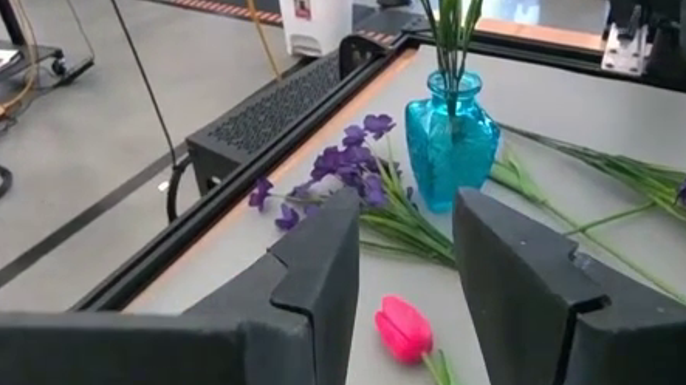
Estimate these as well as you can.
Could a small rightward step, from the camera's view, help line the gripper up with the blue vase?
yes
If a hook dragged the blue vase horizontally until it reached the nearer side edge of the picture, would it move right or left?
right
